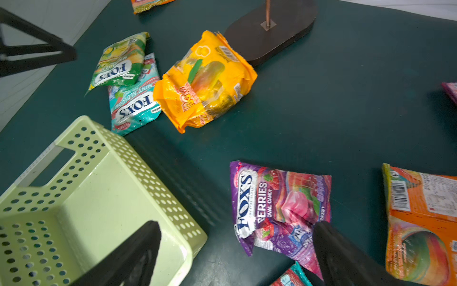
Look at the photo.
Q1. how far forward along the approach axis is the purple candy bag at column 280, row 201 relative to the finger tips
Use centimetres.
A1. 10.0

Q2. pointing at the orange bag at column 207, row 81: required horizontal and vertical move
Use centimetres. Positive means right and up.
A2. [-4.9, 4.7]

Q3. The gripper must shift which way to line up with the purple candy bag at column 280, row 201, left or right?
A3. right

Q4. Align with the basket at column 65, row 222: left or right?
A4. left

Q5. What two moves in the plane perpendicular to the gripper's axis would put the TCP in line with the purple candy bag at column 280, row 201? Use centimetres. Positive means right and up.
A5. [6.2, -8.0]

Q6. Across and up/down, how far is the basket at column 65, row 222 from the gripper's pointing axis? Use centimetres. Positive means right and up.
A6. [-33.3, -18.8]

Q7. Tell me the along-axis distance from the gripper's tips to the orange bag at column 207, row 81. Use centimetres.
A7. 23.3

